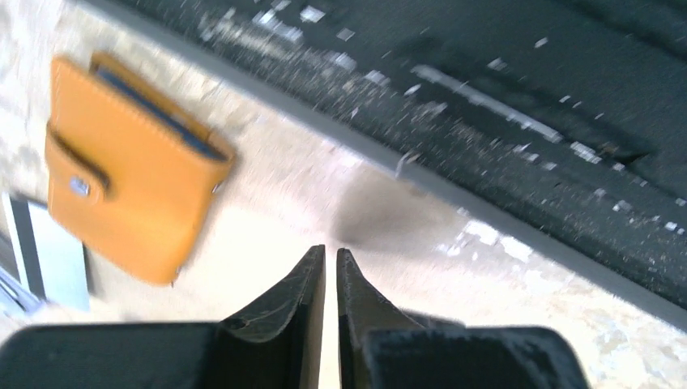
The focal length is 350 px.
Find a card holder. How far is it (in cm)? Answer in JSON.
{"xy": [139, 162], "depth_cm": 14.9}
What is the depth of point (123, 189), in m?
0.161
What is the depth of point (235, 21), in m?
0.139
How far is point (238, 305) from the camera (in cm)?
21.1
